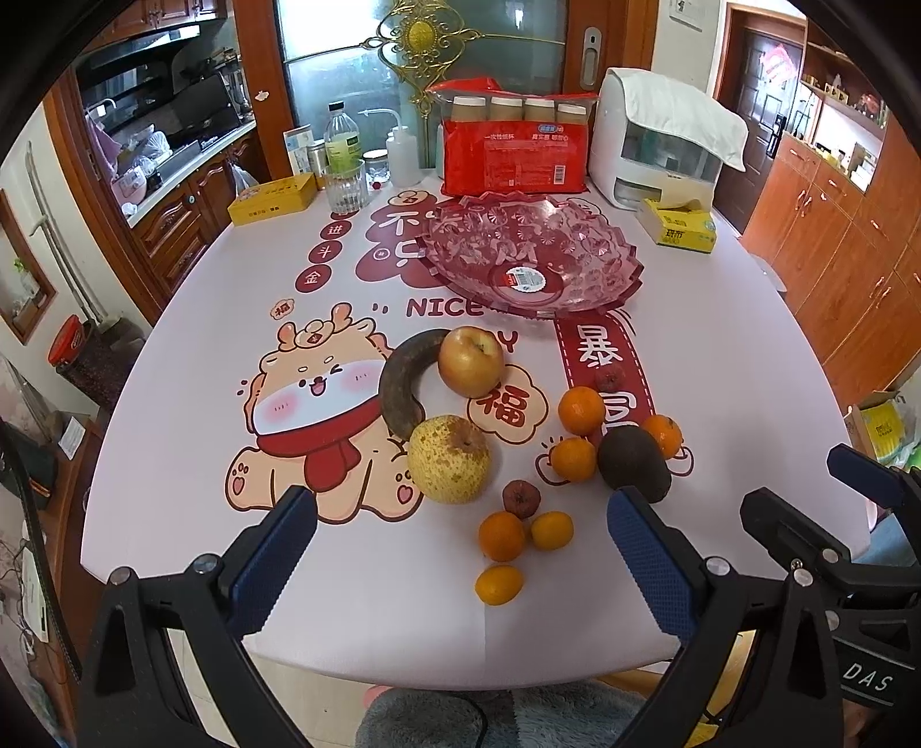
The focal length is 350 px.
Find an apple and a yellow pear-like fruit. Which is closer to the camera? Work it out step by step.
Apple: pixel (471, 362), depth ≈ 30.8 cm
Yellow pear-like fruit: pixel (449, 458), depth ≈ 25.2 cm
Depths: 25.2 < 30.8
Closer: yellow pear-like fruit
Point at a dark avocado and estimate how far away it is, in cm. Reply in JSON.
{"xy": [631, 458], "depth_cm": 25.9}
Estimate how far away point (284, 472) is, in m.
0.305
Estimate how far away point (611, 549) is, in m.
0.263
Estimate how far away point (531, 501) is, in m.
0.268
